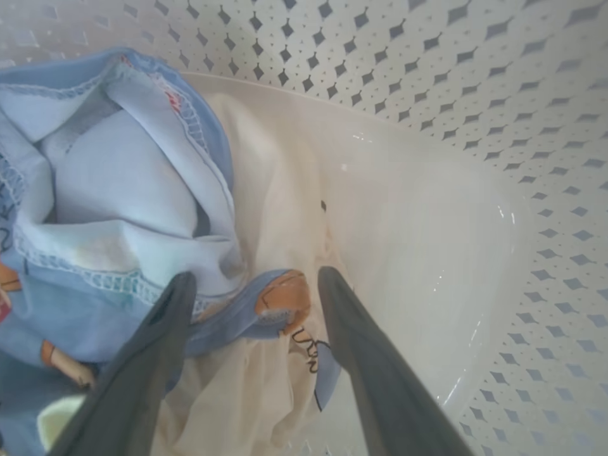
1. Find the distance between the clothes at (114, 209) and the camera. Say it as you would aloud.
nine centimetres
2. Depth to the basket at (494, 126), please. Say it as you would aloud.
thirteen centimetres
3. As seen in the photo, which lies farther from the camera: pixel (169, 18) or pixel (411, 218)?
pixel (411, 218)
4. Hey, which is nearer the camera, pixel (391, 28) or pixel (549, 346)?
pixel (391, 28)
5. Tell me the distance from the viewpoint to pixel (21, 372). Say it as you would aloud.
ten centimetres
